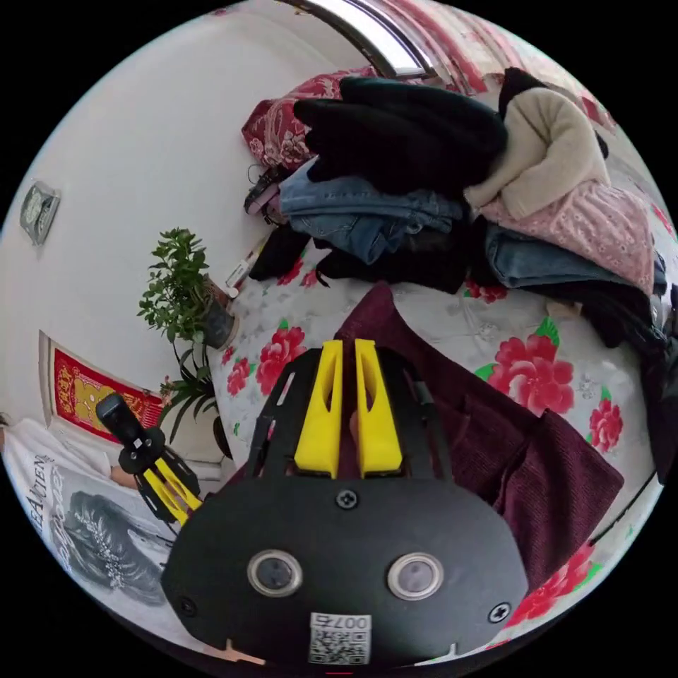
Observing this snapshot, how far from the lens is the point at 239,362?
62.3 cm

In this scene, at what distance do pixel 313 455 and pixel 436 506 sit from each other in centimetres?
4.2

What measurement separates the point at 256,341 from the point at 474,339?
587 millimetres

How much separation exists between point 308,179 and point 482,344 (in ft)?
1.472

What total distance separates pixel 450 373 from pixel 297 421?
0.256 metres

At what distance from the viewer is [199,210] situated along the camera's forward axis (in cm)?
72.3

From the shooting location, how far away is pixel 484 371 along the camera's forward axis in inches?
9.34

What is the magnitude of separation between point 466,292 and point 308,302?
38.6 cm

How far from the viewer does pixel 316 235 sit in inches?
14.49

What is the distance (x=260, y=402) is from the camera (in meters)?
0.476

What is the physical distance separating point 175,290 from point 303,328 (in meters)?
0.483

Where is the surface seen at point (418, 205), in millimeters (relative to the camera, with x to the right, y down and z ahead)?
(133, -222, 258)

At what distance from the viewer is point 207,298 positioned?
0.631 meters

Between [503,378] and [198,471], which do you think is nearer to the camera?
[503,378]

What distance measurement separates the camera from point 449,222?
10.53 inches

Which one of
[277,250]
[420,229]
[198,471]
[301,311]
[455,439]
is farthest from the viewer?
[198,471]

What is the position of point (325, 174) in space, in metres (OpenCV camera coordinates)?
(-0.021, -0.331, 0.303)

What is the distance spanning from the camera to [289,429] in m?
0.069

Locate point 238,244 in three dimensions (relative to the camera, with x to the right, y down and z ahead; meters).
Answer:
(-0.536, -0.544, 0.933)

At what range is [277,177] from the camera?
662mm

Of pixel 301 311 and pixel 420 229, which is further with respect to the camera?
pixel 301 311

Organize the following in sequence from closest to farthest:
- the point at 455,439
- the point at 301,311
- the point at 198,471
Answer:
the point at 455,439 → the point at 301,311 → the point at 198,471

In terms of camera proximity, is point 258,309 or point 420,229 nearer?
point 420,229
